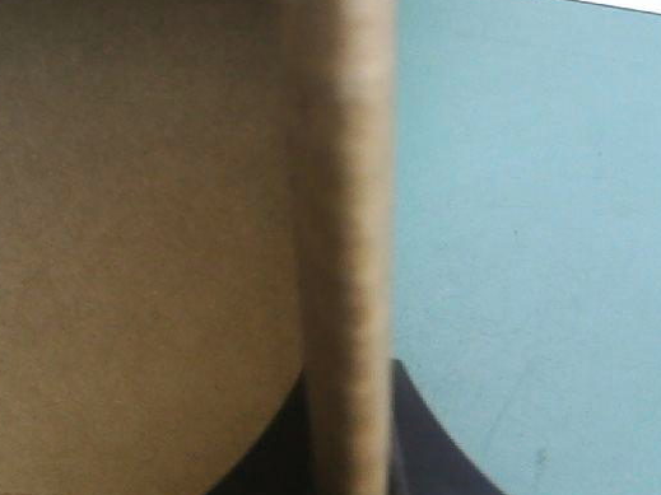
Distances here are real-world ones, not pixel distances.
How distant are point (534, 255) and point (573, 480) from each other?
144 mm

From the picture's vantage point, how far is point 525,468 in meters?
0.377

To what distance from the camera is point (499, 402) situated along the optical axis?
39.3 cm

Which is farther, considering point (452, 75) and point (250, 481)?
point (452, 75)

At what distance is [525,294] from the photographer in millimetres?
420

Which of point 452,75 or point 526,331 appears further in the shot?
point 452,75

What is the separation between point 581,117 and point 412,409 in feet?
1.407

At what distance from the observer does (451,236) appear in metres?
0.442

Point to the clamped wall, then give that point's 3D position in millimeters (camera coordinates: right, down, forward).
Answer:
(576, 219), at (172, -20, 438)

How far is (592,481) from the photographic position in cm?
37.1

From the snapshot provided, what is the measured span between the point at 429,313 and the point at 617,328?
120mm

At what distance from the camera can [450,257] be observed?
435 millimetres

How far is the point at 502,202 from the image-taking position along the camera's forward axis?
0.448 metres

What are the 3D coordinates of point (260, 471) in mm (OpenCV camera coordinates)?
(-9, 28, 81)

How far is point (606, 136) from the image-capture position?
0.462 m

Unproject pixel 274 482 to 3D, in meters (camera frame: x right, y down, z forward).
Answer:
(-0.007, 0.029, 0.078)

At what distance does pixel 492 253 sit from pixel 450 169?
0.072 meters

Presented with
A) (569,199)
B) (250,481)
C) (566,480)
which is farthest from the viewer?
(569,199)
